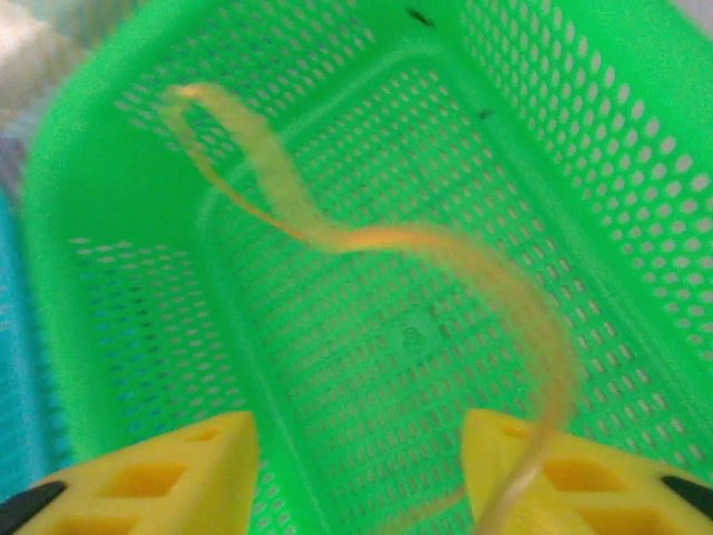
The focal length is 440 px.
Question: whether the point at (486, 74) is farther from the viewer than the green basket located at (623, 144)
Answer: yes

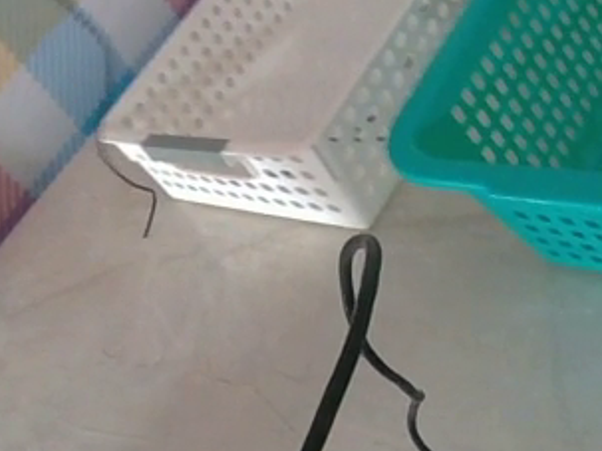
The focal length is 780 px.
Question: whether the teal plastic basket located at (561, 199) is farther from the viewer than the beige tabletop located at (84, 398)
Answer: no

